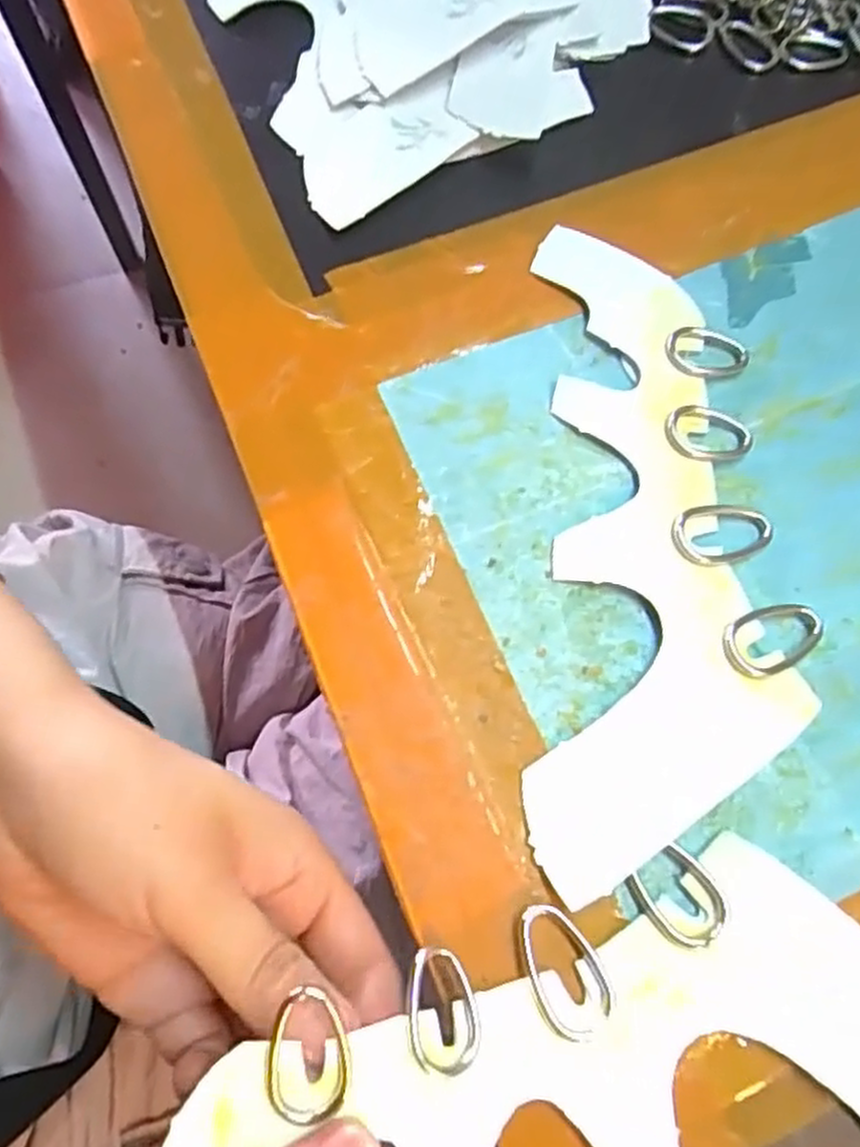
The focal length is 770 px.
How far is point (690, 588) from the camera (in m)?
0.242
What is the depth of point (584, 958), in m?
0.201
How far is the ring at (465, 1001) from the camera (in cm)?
19.2
